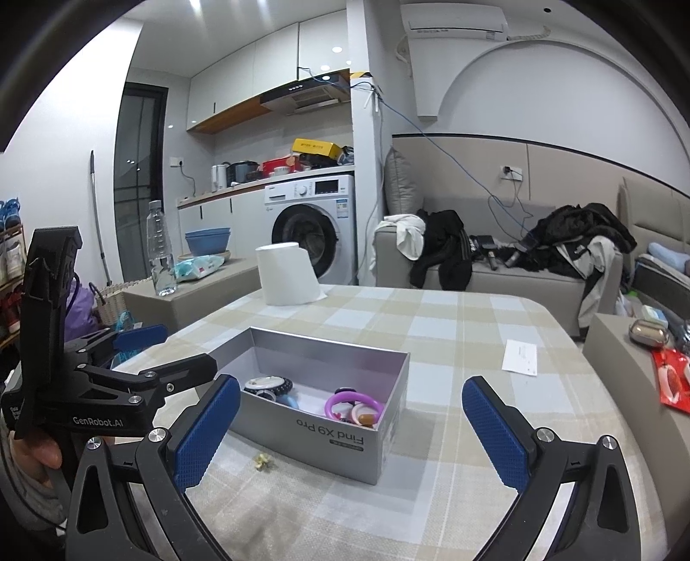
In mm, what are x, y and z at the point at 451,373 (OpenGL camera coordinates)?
(118, -88, -295)

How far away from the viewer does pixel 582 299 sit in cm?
94.7

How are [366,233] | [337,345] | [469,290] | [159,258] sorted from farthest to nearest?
1. [366,233]
2. [469,290]
3. [159,258]
4. [337,345]

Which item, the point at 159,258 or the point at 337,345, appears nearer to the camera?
the point at 337,345

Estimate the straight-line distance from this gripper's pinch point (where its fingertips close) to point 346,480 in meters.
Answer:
0.107

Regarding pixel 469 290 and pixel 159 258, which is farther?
pixel 469 290

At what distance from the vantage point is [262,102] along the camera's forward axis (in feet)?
5.159

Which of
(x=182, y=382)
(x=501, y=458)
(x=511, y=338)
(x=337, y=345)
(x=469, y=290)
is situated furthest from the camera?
(x=469, y=290)

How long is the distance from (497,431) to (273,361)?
0.259 meters

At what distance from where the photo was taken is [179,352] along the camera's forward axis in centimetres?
34.9

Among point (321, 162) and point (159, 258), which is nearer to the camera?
point (159, 258)

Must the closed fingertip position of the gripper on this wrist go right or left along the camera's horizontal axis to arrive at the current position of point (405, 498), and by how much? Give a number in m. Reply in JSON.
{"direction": "right", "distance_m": 0.036}

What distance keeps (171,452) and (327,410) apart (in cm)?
16.9

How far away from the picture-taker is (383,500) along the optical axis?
14.9 cm

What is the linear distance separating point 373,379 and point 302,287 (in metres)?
0.338

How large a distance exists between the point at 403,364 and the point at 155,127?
2753 mm

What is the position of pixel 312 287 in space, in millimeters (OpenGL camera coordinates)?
(-86, 27, -563)

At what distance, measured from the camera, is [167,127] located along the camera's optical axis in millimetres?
1621

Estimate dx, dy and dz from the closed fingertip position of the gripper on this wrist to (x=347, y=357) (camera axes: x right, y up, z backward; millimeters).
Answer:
(-6, -18, -120)

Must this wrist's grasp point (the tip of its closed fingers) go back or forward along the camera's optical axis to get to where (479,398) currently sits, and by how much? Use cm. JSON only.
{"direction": "back", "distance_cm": 3.9}

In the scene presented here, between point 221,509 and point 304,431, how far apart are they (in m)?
0.095

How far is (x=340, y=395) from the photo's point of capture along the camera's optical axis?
23.2 cm

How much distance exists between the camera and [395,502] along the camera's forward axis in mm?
147

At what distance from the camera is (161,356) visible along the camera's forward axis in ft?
1.094

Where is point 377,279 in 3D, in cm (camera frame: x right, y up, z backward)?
(12.4, 9.8, -131.2)

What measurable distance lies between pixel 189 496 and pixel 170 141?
2756 millimetres

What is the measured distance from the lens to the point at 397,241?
3.901 ft
